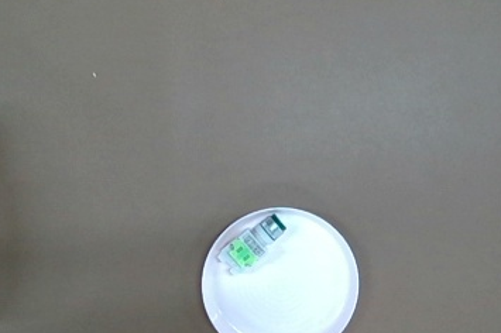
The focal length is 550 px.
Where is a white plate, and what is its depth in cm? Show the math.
Location: (282, 312)
Edge pixels: (202, 284), (357, 284)
Apparent span = 357 - 202 = 155 px
Physical span ≈ 18.4 cm
Distance = focal length × physical span / apparent span = 550 × 18.4 / 155 = 65.3 cm
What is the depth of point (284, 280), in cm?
65.8
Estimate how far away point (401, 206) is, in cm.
65.5
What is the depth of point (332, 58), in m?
0.63
